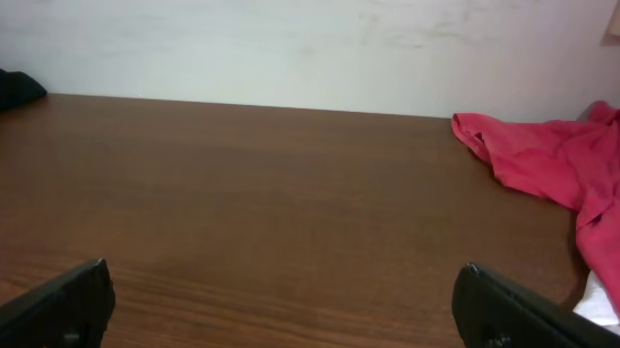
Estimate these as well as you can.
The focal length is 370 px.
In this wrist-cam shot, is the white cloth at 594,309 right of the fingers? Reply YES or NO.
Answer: YES.
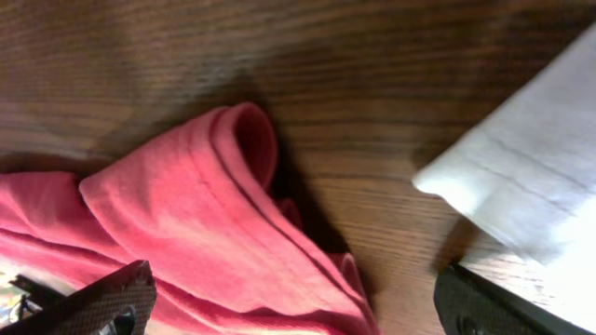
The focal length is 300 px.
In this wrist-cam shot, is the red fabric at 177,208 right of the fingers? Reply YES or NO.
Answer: NO.
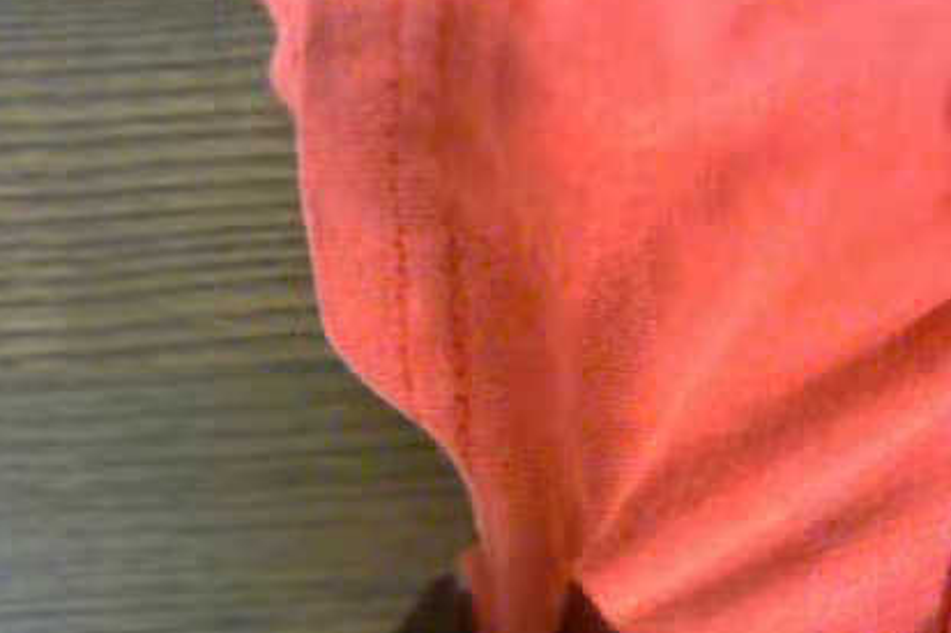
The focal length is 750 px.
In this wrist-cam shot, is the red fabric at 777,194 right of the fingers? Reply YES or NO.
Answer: YES.
